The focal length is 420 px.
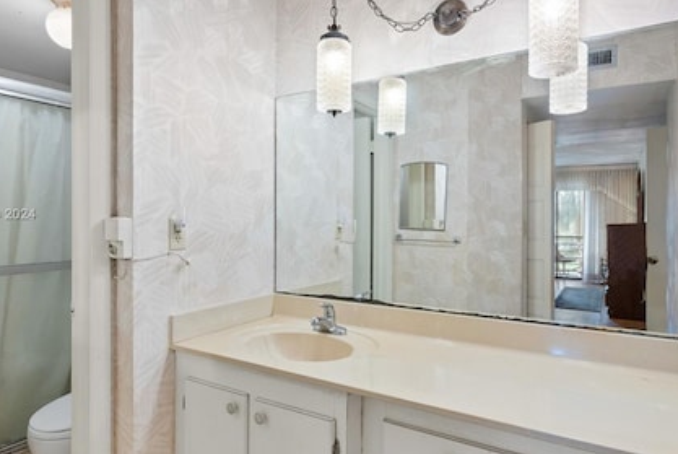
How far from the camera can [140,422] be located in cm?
142

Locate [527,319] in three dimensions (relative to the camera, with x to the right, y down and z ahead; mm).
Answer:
(622, 303, 1385)

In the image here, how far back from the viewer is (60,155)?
96.4 inches

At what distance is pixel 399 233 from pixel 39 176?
2.04m

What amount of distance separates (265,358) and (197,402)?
0.32 m

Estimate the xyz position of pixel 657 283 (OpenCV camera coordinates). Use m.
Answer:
(0.94, 0.17, 1.22)

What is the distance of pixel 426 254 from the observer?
162cm

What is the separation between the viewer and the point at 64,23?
5.75 ft

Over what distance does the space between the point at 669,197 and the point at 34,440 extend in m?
2.44

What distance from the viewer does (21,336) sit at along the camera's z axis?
2.33 meters

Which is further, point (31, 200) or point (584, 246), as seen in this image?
point (31, 200)

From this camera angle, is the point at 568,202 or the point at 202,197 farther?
the point at 202,197

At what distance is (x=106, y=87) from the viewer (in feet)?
4.55

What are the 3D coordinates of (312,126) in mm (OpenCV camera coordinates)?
(-114, -455, 1894)

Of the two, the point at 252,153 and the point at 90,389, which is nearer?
the point at 90,389

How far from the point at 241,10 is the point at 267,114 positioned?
1.41 ft

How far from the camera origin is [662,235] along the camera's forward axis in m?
1.22

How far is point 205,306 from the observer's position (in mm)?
1620

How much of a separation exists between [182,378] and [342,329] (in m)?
0.58

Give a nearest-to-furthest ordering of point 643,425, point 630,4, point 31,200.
point 643,425 → point 630,4 → point 31,200

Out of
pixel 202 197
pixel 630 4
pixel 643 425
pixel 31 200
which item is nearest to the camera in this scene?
pixel 643 425

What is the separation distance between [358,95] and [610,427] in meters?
1.37

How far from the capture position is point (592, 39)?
1.25 meters
